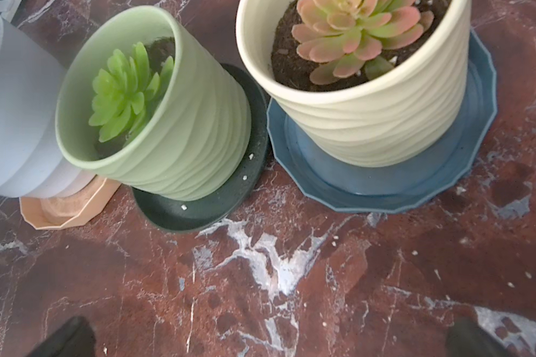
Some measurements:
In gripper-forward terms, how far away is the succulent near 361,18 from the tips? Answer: 4.2 in
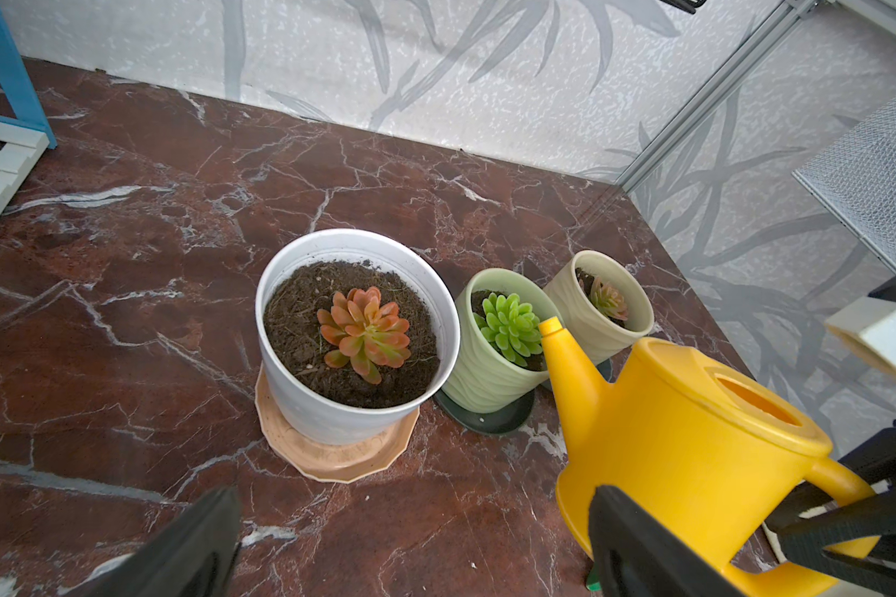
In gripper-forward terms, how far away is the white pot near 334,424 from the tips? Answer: 3.7 in
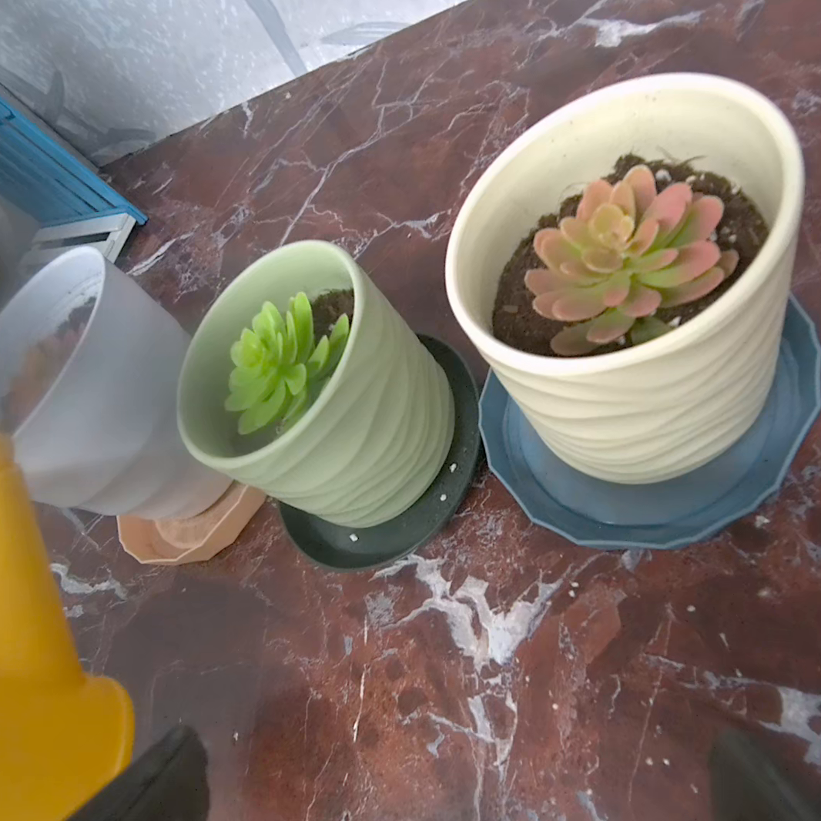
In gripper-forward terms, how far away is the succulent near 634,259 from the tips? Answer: 4.3 in
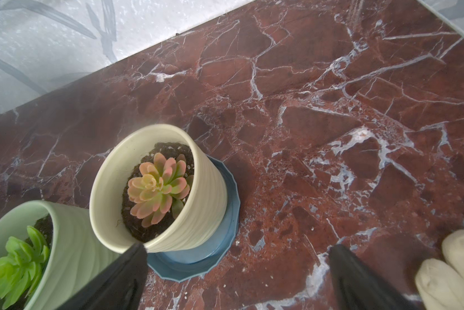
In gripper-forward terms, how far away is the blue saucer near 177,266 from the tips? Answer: 2.8 in
